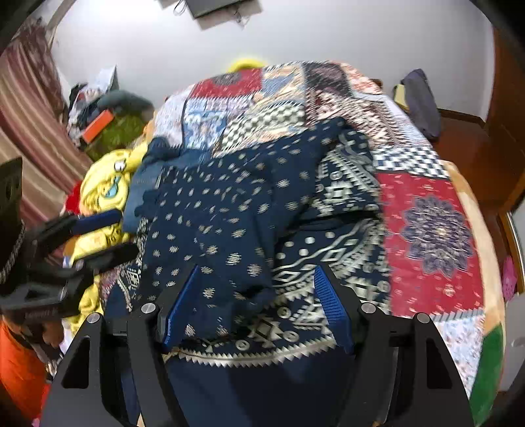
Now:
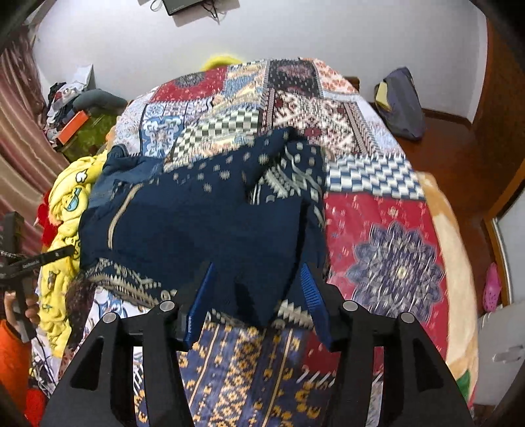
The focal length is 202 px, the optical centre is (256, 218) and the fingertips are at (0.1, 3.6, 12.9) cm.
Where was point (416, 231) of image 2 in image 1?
[447, 201]
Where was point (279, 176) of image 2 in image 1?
[339, 156]
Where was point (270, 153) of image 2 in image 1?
[330, 137]
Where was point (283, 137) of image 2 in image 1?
[337, 124]
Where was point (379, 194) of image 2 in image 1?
[415, 174]
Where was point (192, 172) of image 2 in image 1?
[260, 151]
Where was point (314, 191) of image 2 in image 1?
[370, 168]
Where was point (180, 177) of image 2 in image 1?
[248, 156]
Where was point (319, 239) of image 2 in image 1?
[377, 205]
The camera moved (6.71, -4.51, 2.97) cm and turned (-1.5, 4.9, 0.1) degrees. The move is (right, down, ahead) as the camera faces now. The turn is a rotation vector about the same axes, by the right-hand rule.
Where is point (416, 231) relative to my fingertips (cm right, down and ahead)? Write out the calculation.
Same point in image 1: (447, 201)
Lens distortion: too large to triangulate
Depth ≈ 18.5 cm
Right of the camera ≈ 19.1 cm
Down from the camera ≈ 1.6 cm
Offset = (right, down, depth) - fingertips = (19.1, 1.6, 18.5) - (0.1, 3.6, 12.9) = (19.0, -2.0, 5.6) cm
Between the fingers? no
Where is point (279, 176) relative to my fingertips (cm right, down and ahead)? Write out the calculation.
Same point in image 1: (339, 156)
Lens distortion: too large to triangulate
Depth ≈ 23.8 cm
Right of the camera = (x - centre x) × depth / focal length = (279 - 256) × 23.8 / 202 = 2.7 cm
Down from the camera = (y - centre y) × depth / focal length = (176 - 218) × 23.8 / 202 = -4.9 cm
Offset = (right, down, depth) - fingertips = (2.7, -4.9, 23.8) - (0.1, 3.6, 12.9) = (2.6, -8.5, 10.9) cm
Between the fingers? no
